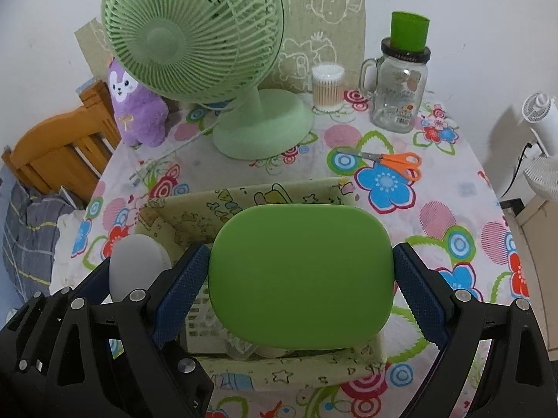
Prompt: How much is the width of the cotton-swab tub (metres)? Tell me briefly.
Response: Maybe 0.051m.

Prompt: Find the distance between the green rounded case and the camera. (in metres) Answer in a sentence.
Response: The green rounded case sits about 0.103m away.

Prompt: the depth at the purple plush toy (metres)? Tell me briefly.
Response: 0.342m or so.

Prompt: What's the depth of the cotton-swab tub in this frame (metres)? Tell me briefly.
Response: Close to 0.365m.

